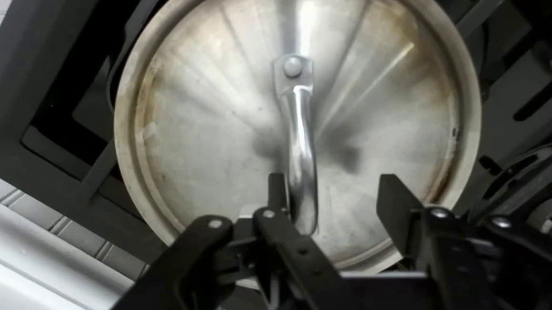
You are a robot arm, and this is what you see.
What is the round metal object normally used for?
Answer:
Covering a pot or pan
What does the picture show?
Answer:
A black gripper is positioned over a round metal lid with an arched metal handle.
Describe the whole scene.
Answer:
A round, silver-coloured lid with some brownish staining near its rim fills the middle of the view, with a shiny metal handle across it. Black gripper fingers reach in from the bottom, near the handle. Dark structures surround the lid, and a pale surface with a tile-like pattern shows at the lower left.
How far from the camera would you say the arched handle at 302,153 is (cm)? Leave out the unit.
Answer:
14.4
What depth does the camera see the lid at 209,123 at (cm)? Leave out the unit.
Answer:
18.1
